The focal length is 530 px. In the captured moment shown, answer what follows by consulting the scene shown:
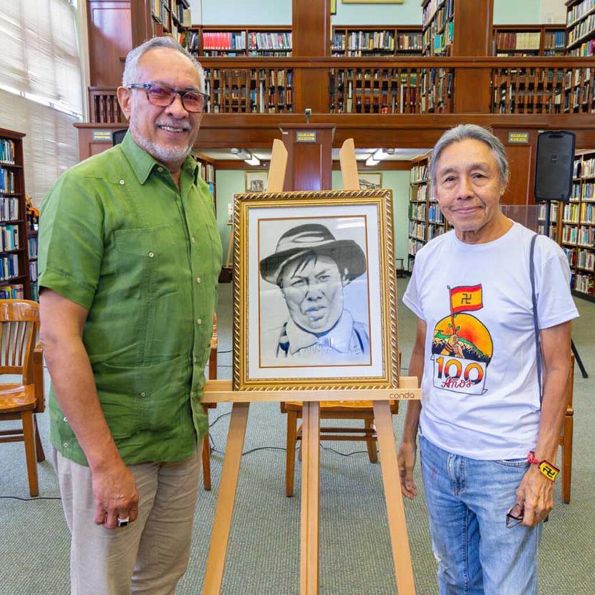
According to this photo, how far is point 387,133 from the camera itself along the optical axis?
6086 mm

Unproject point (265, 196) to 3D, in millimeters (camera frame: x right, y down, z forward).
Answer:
(-81, -256, 1343)

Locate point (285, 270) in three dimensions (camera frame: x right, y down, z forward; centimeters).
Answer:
(-3, -7, 133)

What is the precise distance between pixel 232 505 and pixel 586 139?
625 centimetres

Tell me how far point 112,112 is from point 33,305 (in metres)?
4.04

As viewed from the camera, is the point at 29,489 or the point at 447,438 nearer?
the point at 447,438

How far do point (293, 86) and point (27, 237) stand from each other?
370 cm

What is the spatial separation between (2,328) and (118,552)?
1959 mm

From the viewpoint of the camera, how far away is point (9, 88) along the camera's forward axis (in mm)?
6207

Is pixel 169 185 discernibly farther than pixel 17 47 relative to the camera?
No

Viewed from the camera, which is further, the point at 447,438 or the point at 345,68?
the point at 345,68

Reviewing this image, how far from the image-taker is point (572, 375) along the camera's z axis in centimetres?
225

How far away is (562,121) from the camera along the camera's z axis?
598 cm

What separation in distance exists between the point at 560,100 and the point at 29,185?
699 centimetres

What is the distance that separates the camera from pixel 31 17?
6.54 m

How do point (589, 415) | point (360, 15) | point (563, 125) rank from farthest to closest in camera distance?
1. point (360, 15)
2. point (563, 125)
3. point (589, 415)

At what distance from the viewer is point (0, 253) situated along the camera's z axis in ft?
19.8

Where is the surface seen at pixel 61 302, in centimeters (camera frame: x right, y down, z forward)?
(-45, 1, 101)

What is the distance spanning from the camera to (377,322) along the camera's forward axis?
130cm

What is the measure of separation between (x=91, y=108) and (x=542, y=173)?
478 centimetres

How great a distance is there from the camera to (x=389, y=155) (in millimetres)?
9453

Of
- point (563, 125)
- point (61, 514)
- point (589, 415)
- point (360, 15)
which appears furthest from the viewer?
point (360, 15)

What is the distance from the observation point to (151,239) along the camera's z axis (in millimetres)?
1113
